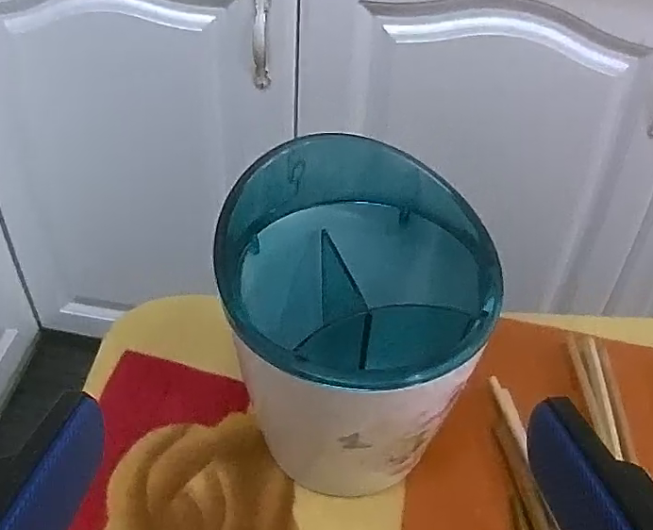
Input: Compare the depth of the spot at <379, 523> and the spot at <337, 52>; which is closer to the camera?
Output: Should be the spot at <379, 523>.
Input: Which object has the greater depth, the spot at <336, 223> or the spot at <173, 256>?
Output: The spot at <173, 256> is the farther one.
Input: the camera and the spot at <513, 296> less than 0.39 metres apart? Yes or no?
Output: no
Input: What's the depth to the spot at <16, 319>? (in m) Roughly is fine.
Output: It's 0.86 metres away.
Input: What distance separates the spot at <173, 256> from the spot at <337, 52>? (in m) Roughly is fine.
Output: Roughly 0.37 metres in a straight line.
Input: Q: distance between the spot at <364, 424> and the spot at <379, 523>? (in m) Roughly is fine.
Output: Somewhere around 0.09 metres.
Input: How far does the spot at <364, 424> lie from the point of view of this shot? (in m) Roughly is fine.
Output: I'd say 0.22 metres.
